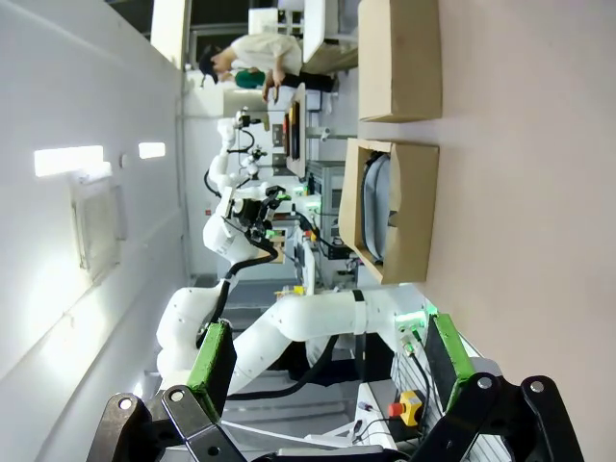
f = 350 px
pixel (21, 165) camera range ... 1.616 meters.
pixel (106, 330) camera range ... 2.647 meters.
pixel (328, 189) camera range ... 2.366 meters.
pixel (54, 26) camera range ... 1.714 meters.
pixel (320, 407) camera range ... 3.829 meters.
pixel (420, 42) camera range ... 0.473 meters.
